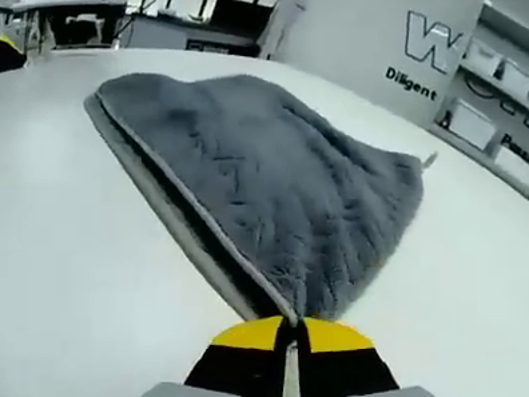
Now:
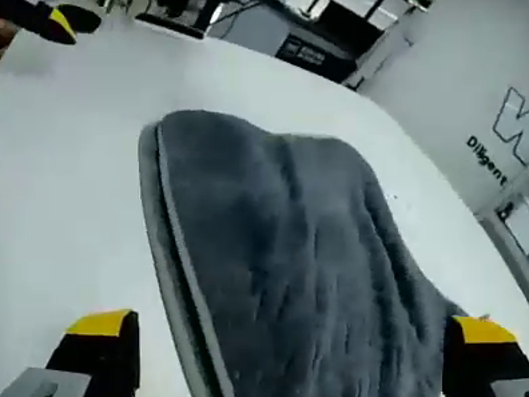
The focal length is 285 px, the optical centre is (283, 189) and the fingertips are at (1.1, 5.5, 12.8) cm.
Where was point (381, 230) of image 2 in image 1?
[301, 115]
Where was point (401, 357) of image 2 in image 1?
[350, 176]
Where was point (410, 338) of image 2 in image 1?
[358, 171]
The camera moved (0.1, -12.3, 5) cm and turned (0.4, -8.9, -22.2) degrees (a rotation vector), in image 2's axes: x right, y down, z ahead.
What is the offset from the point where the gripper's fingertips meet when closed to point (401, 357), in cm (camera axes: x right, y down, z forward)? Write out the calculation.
Match in image 1: (350, 176)
Lens distortion: too large to triangulate
Depth ≈ 20.5 cm
Right of the camera ≈ 10.5 cm
Down from the camera ≈ 14.9 cm
Offset = (right, down, depth) - fingertips = (10.5, 14.9, 20.5) - (1.1, 5.5, 12.8) = (9.4, 9.4, 7.7) cm
Between the fingers? no
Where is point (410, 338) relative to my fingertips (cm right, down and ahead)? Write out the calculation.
Match in image 1: (358, 171)
Lens distortion: too large to triangulate
Depth ≈ 22.7 cm
Right of the camera ≈ 12.2 cm
Down from the camera ≈ 14.3 cm
Offset = (right, down, depth) - fingertips = (12.2, 14.3, 22.7) - (1.1, 5.5, 12.8) = (11.1, 8.8, 9.9) cm
Between the fingers? no
